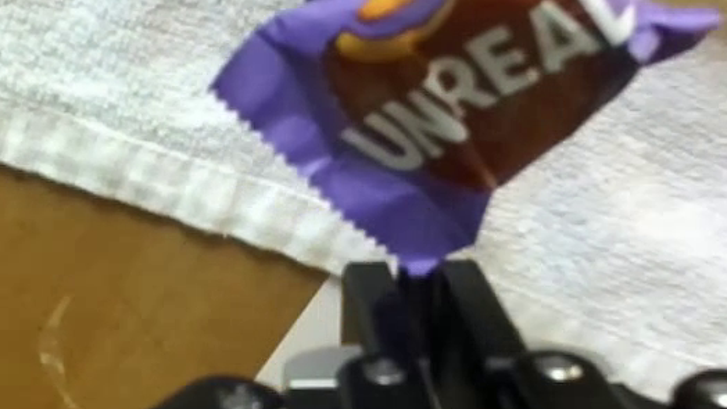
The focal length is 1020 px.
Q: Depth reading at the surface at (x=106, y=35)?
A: About 0.225m from the camera.
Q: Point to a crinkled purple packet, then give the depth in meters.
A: (x=494, y=72), 0.134m
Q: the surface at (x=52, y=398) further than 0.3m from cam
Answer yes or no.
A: no
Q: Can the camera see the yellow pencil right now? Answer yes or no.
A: no
